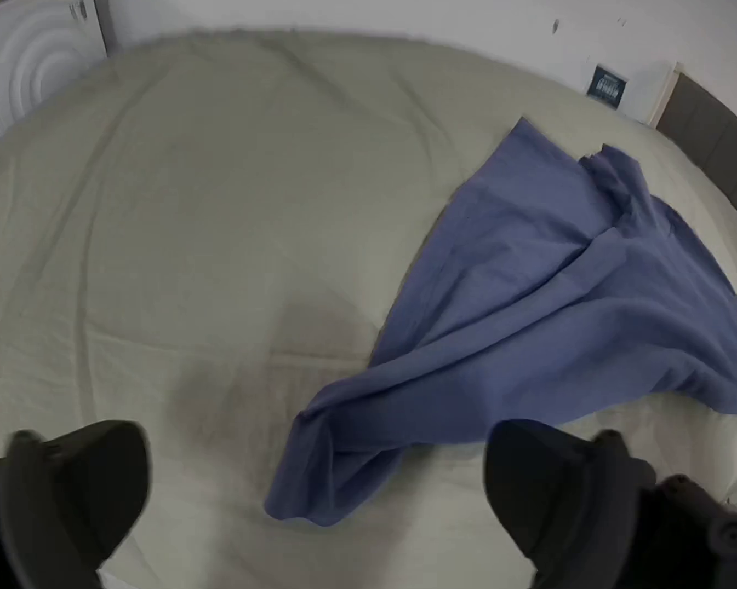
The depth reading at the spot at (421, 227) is 25 cm.
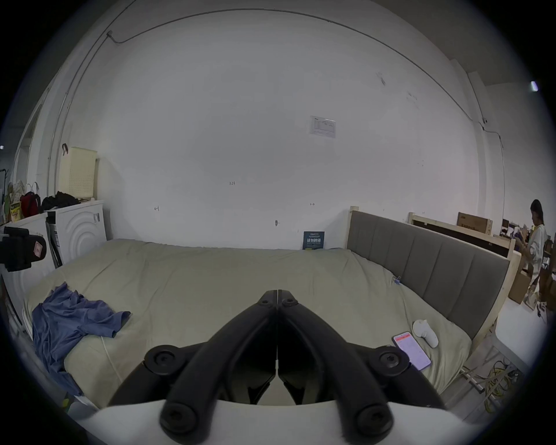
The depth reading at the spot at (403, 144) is 124 cm.
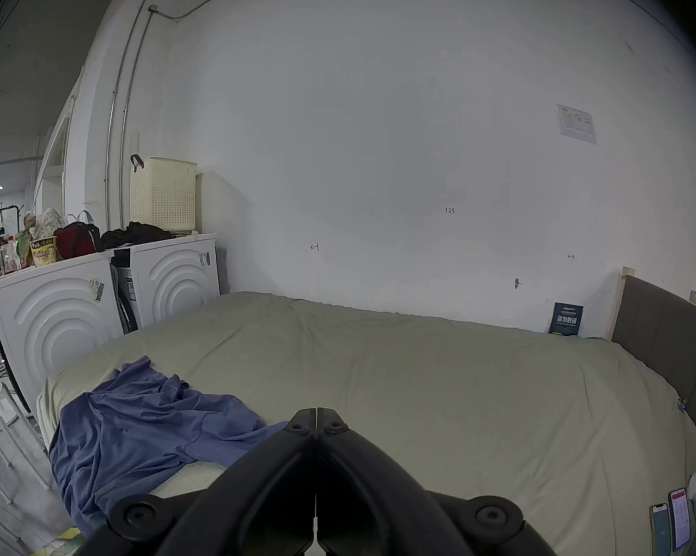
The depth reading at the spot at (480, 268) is 105 cm.
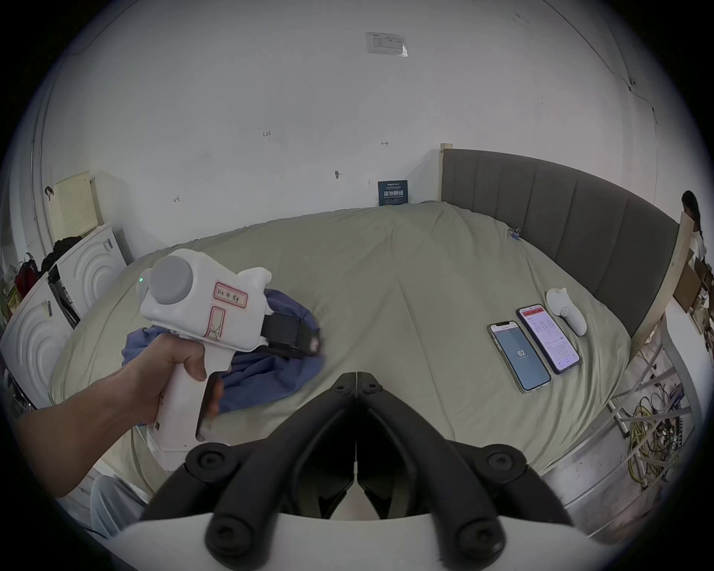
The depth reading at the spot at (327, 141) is 92 cm.
